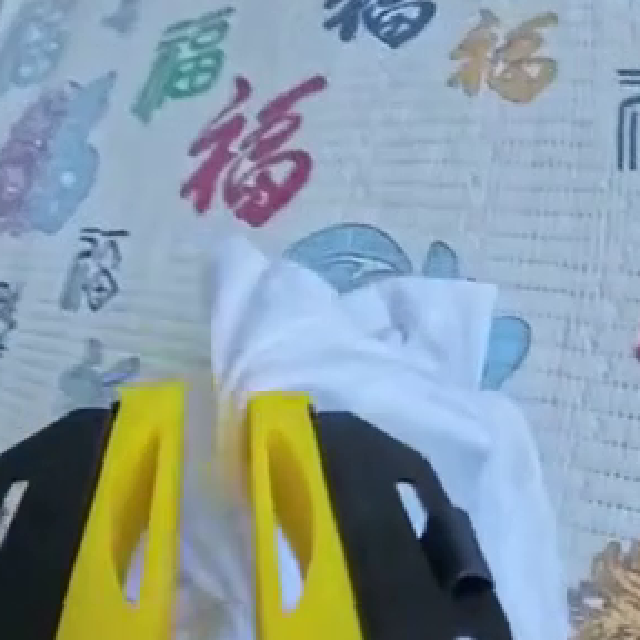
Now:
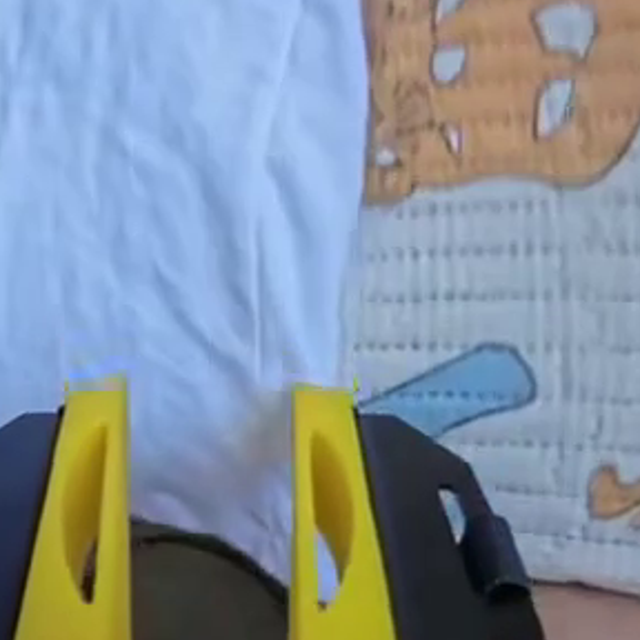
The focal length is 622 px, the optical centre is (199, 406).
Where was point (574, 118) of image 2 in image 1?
out of view
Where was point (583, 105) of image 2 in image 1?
out of view
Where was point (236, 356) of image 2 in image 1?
out of view
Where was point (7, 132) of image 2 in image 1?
out of view
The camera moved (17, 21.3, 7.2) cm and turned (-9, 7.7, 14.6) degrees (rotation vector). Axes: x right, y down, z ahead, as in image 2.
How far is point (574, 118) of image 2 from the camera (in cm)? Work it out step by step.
Same point in image 1: out of view, so can't triangulate
Depth ≈ 16.0 cm
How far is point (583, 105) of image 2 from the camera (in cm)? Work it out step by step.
Same point in image 1: out of view, so can't triangulate
Depth ≈ 15.8 cm
